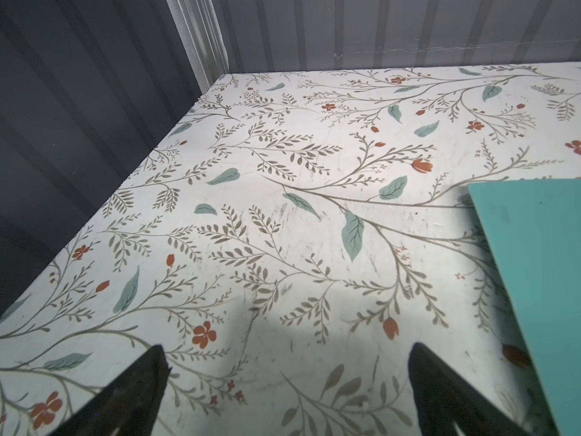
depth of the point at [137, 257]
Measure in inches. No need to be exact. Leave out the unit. 7
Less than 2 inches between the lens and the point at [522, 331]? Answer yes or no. no
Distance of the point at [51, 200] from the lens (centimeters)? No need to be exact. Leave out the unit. 23
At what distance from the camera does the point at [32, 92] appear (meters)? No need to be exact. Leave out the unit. 0.21
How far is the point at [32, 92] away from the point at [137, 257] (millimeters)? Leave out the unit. 174
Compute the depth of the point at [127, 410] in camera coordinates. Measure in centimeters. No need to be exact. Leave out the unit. 7
